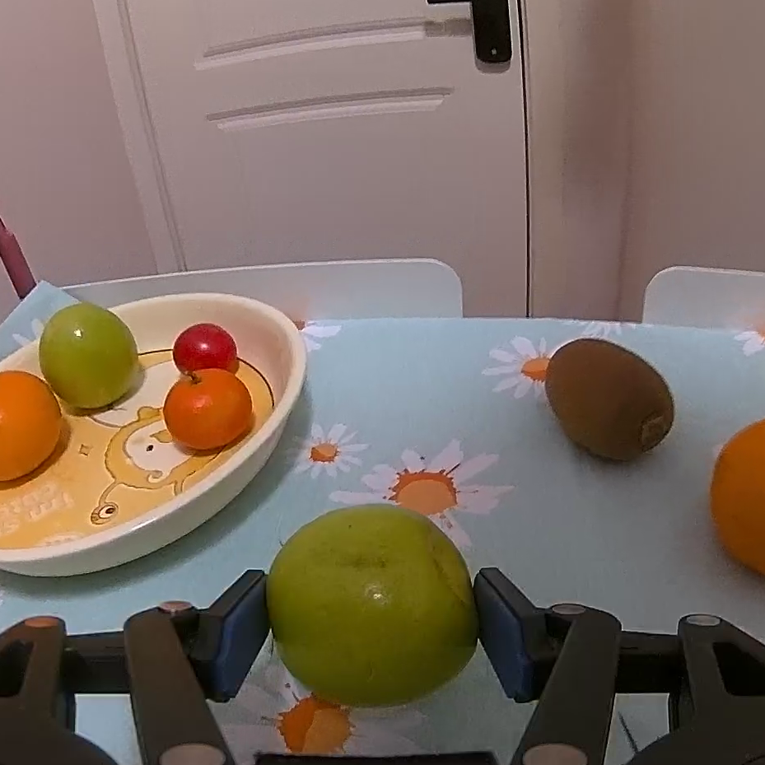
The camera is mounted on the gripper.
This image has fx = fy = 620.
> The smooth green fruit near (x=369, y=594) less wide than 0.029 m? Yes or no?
No
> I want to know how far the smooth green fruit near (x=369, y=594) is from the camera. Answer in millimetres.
~124 mm
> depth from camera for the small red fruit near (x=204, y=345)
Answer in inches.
~11.6 in
